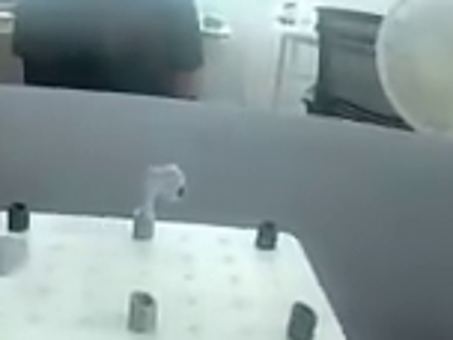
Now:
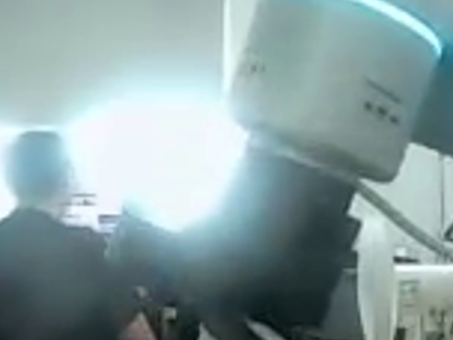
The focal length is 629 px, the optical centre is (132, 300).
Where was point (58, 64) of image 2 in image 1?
out of view
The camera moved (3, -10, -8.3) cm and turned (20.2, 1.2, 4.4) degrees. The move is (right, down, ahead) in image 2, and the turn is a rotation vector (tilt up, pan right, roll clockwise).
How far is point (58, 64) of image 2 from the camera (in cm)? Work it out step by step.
Match in image 1: out of view, so can't triangulate
Depth by eye ≈ 272.1 cm
